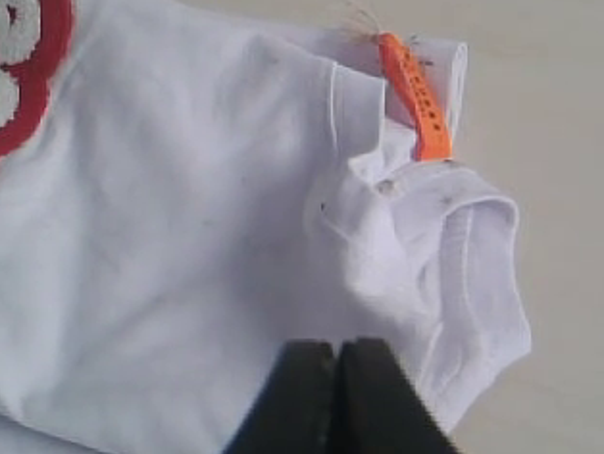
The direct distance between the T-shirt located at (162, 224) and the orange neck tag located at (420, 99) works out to 105 mm.
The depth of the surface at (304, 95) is 328 mm.
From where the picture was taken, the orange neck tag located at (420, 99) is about 348 mm away.
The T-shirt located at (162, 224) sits 329 mm from the camera.
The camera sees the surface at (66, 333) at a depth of 311 mm.
